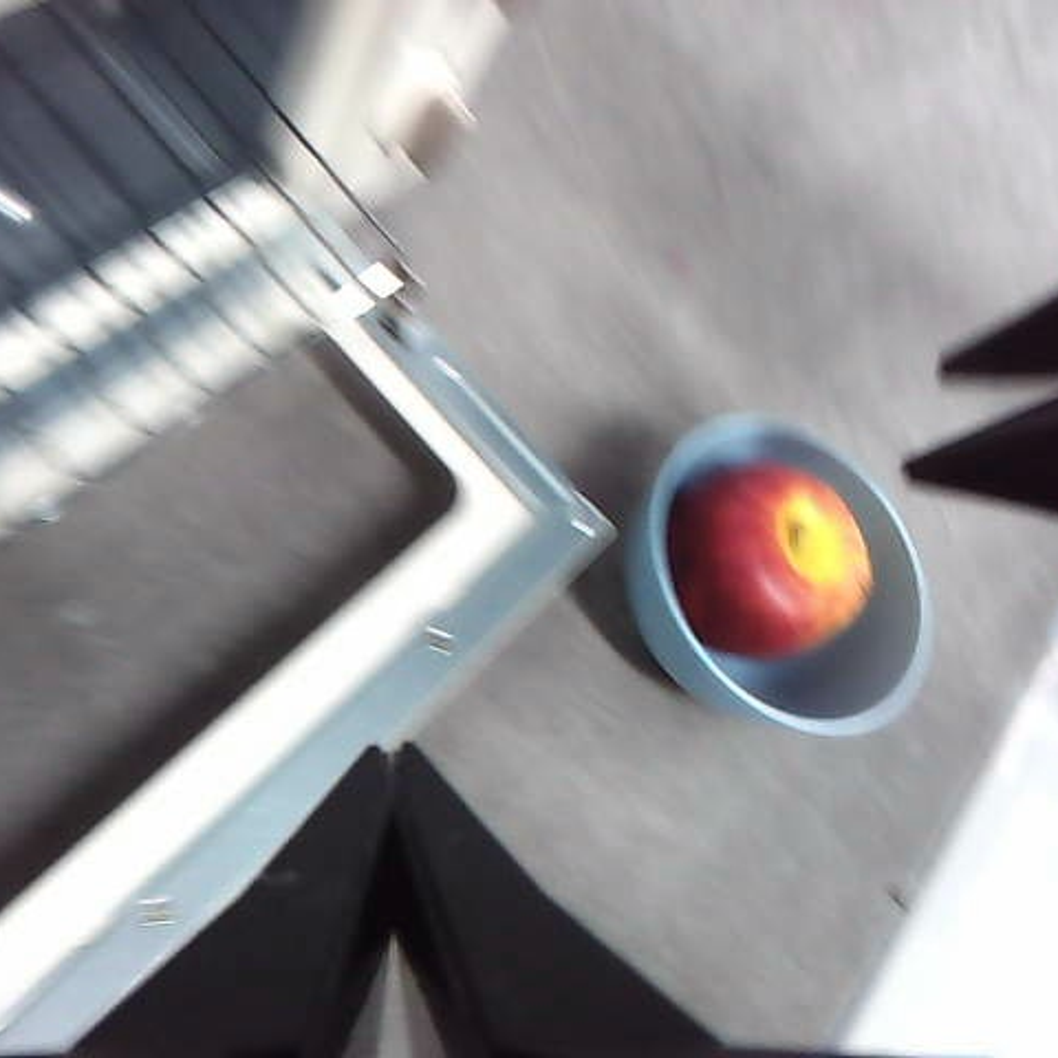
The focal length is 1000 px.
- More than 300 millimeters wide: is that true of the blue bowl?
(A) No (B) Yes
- A
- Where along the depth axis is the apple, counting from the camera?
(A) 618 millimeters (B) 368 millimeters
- B
